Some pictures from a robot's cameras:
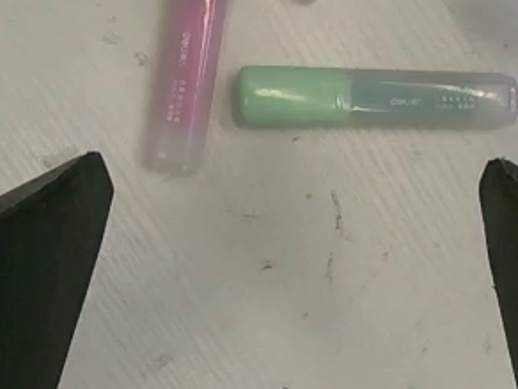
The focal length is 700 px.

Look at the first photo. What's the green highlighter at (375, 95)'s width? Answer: Around 2.3 cm
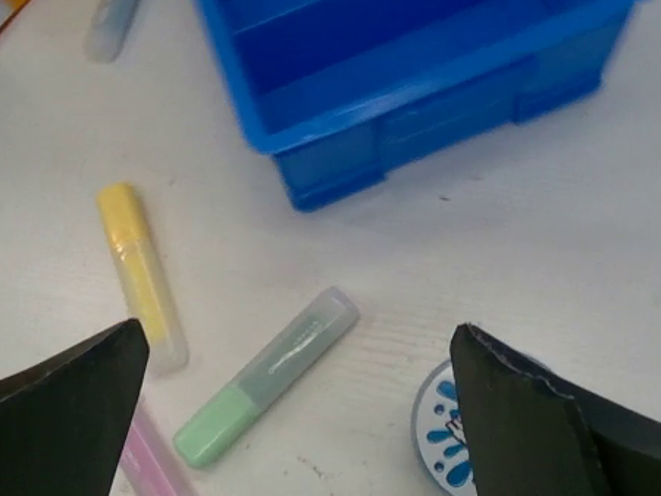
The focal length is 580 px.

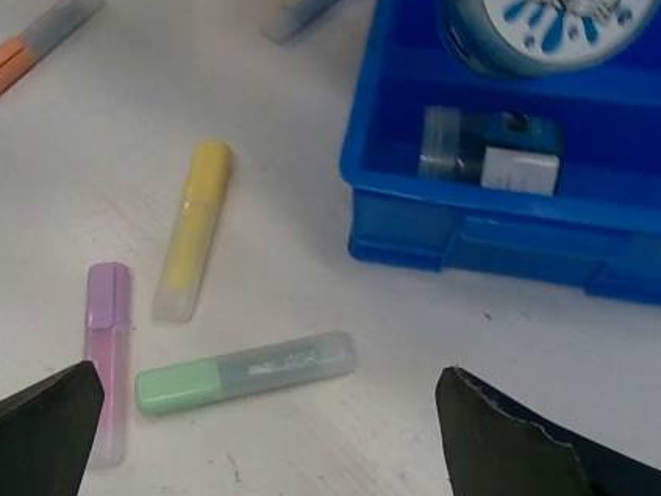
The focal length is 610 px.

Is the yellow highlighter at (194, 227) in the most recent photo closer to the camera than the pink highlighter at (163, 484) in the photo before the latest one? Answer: No
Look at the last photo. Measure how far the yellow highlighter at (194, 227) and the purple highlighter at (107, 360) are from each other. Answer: Around 9.2 cm
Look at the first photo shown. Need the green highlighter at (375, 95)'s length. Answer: Around 11.9 cm
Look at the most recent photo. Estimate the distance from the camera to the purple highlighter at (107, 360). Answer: Around 33.6 cm
